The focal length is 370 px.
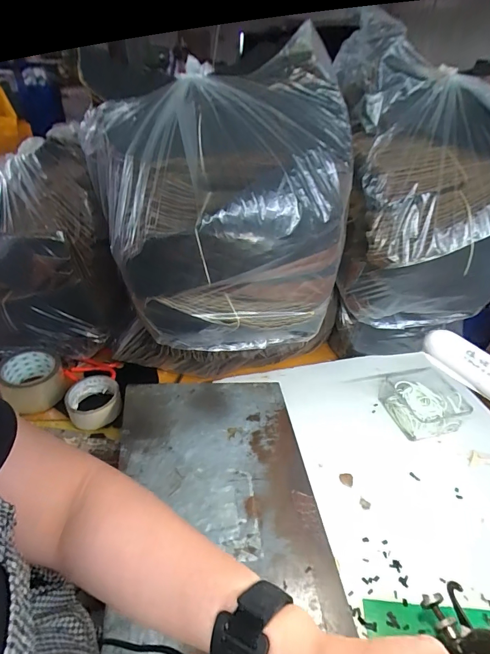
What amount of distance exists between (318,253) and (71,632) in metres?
0.442

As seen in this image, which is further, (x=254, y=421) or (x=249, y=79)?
(x=254, y=421)

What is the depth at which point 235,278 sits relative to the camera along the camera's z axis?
459 mm

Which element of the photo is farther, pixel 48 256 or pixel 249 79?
pixel 48 256

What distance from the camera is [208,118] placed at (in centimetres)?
45.6

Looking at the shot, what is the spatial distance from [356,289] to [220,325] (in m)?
0.248

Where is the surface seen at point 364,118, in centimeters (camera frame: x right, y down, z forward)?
(16.9, -29.4, 52.3)

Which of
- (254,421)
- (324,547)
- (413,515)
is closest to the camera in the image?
(324,547)

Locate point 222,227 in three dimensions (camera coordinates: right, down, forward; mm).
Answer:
(-26, -113, 423)

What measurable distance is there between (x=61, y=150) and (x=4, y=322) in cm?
31.9

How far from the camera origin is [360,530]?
1.508ft

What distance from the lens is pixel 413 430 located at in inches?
22.51

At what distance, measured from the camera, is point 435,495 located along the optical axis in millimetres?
504

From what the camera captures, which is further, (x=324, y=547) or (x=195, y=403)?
(x=195, y=403)

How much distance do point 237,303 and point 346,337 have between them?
306mm

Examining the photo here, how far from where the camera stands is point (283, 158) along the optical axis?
43.8 centimetres

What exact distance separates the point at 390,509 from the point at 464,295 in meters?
0.345

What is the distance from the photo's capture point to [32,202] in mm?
596

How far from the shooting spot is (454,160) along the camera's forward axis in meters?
0.562

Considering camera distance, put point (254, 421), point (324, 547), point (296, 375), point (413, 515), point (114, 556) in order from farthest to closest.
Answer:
point (296, 375) → point (254, 421) → point (413, 515) → point (324, 547) → point (114, 556)

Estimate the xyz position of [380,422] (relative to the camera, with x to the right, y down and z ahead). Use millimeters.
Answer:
(220, 155, 600)

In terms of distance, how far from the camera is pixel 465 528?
47.2cm

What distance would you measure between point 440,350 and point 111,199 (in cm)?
44.1
